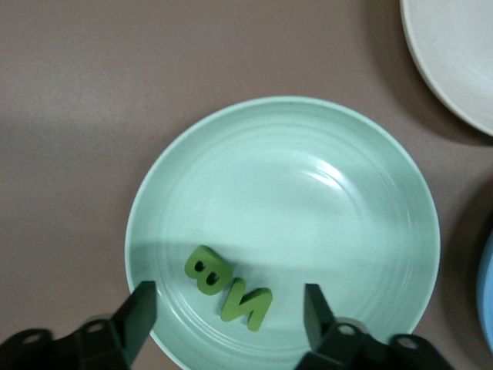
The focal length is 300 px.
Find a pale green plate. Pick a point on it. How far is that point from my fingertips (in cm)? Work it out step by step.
Where the fingertips would meet: at (230, 301), depth ≈ 16.4 cm
Pale green plate: at (385, 186), depth ≈ 19.5 cm
Ahead = object depth - fingertip depth = 19.5 - 16.4 = 3.1 cm
Right of the fingertips ≈ 10.0 cm
Down from the fingertips ≈ -6.4 cm
Distance = √(ahead² + right² + down²) = √(3.1² + 10.0² + (-6.4)²) = 12.3 cm
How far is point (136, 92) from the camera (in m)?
0.195
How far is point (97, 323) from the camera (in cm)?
11.7
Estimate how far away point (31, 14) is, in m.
0.187
